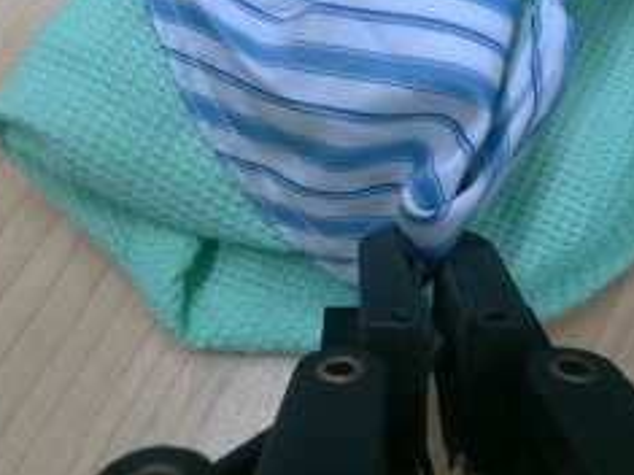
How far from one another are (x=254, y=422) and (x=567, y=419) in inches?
2.83

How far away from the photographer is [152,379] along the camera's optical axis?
0.123 meters

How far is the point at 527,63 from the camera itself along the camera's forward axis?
87 mm

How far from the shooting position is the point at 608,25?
0.139 meters

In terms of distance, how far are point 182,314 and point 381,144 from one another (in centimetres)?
5.1

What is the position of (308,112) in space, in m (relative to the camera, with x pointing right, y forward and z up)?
(-0.001, 0.088, 0.019)

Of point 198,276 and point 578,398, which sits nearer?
point 578,398

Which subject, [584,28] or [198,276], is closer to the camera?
[198,276]

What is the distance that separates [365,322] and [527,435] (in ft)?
0.080

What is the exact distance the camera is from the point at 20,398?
0.124m

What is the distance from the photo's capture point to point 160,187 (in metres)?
0.102

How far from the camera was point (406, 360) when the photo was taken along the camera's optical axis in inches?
2.90

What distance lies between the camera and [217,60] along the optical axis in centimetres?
9.5

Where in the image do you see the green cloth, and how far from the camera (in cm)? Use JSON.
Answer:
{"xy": [122, 174], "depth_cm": 10.1}

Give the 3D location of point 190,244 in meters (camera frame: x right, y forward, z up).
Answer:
(-0.023, 0.109, -0.001)

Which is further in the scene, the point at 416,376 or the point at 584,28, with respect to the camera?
the point at 584,28

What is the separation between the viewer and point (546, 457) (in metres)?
0.062
